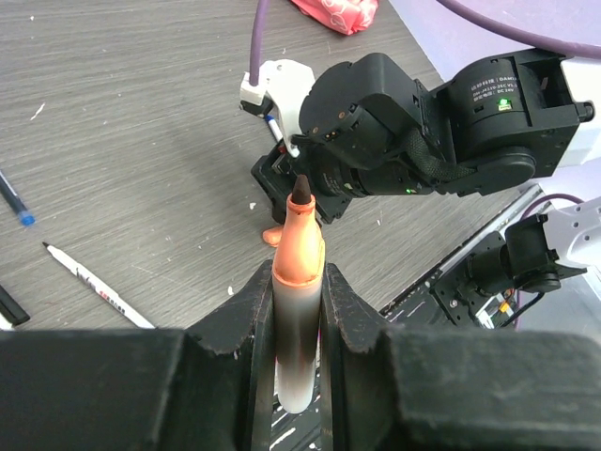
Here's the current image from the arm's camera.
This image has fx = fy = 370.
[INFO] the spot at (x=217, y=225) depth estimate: 41.3 centimetres
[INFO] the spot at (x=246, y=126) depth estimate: 47.8 centimetres
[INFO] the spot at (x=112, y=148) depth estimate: 39.2 centimetres
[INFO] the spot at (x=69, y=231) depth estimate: 34.6 centimetres
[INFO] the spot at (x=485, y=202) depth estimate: 64.5 centimetres
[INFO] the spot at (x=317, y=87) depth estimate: 25.2 centimetres
